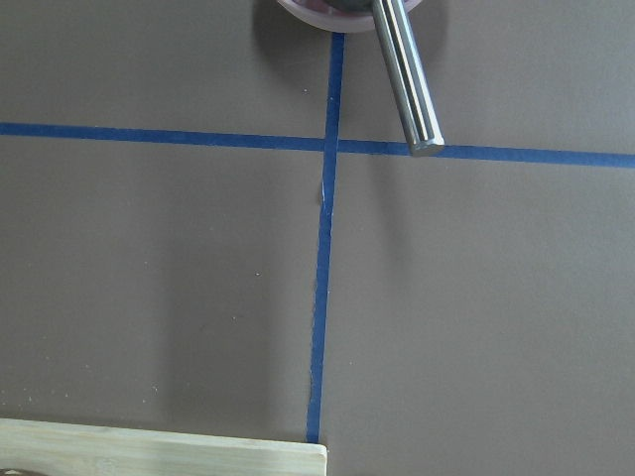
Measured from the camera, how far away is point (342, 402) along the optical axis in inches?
14.17

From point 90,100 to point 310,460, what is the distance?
0.33 metres

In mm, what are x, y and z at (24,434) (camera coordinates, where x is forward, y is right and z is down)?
(359, -232, 156)

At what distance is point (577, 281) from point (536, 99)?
0.466 feet

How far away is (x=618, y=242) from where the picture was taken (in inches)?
13.69

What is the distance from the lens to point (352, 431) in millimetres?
360

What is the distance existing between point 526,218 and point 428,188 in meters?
0.08

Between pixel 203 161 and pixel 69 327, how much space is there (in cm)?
17.3

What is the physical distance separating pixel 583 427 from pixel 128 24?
1.557 ft

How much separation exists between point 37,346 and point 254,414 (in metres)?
0.18

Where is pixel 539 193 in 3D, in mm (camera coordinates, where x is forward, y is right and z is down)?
(350, 168, -33)

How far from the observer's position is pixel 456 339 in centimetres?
35.5

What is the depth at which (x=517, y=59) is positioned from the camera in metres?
0.35

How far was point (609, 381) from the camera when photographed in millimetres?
350

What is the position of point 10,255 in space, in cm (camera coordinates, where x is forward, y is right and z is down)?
(37.1, -25.0, 1.5)

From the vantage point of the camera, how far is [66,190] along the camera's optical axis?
36.7 centimetres

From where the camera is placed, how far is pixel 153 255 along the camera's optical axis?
0.36 meters

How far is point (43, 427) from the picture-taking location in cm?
36.1
